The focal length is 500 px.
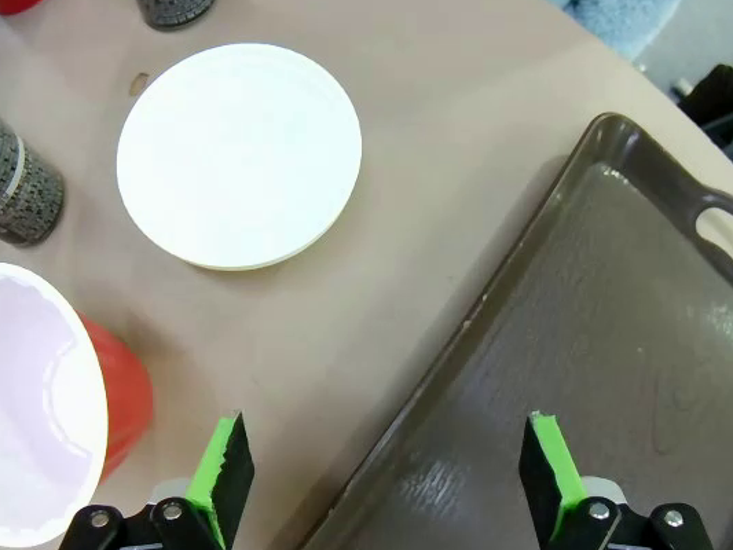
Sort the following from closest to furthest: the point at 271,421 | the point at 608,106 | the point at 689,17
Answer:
the point at 271,421
the point at 608,106
the point at 689,17

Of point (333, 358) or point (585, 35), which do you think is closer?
point (333, 358)

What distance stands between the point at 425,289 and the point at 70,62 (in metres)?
0.271

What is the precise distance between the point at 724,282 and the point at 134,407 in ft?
1.183

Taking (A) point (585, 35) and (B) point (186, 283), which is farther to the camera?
(A) point (585, 35)

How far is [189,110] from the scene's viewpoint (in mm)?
220

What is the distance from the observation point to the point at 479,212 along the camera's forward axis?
0.273m

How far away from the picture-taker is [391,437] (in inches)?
8.61

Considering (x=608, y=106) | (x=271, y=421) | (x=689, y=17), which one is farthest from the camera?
(x=689, y=17)

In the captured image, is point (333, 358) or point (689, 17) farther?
point (689, 17)

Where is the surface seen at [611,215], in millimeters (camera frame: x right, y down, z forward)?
(150, -37, 280)

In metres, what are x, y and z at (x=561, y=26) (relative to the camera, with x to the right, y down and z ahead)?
(0.139, -0.179, 0.310)

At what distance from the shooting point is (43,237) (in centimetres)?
24.5

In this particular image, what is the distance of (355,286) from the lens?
10.16 inches

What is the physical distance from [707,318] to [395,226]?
21.5 cm

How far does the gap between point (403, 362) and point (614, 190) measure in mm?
171

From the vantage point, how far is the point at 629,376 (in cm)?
26.0

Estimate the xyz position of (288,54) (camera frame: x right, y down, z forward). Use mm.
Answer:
(-39, -108, 226)

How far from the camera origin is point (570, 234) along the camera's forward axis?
0.898 ft

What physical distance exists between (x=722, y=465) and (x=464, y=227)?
23.9 centimetres

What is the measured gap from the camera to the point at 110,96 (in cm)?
26.6

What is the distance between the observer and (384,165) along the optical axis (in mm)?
273

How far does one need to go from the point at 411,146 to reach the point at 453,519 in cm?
20.5
